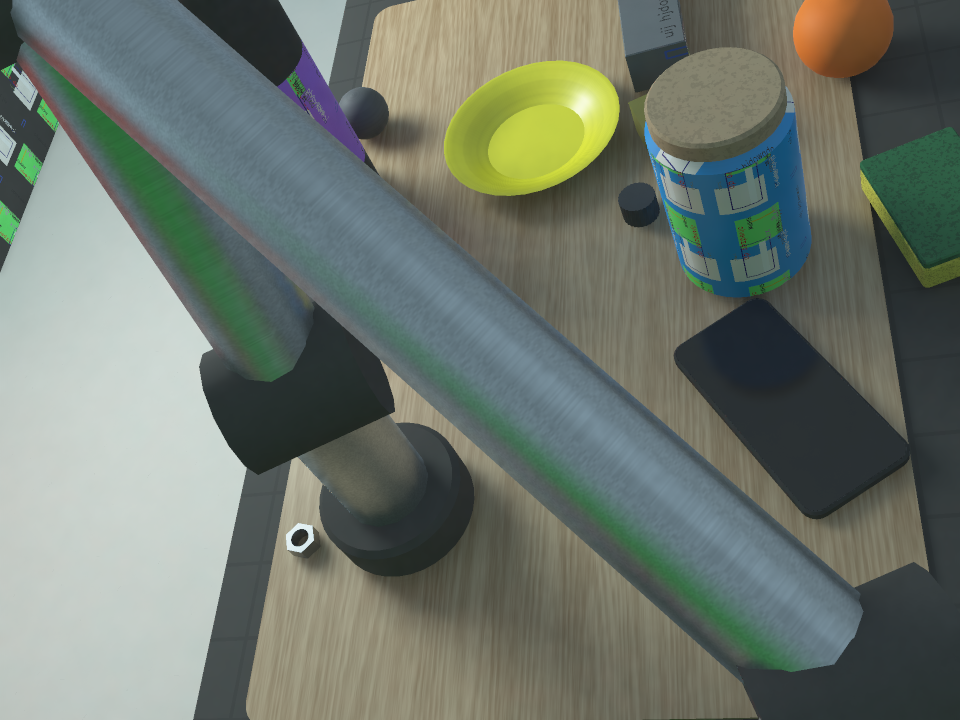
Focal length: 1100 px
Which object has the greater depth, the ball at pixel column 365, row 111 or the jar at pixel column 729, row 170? The ball
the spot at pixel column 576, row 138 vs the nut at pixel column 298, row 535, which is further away The spot at pixel column 576, row 138
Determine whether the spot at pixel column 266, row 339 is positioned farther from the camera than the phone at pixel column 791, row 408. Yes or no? No
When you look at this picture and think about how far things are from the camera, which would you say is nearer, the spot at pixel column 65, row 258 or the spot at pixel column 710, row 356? The spot at pixel column 710, row 356
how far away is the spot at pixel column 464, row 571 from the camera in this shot About 0.680 meters
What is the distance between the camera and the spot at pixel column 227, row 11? About 0.722 meters
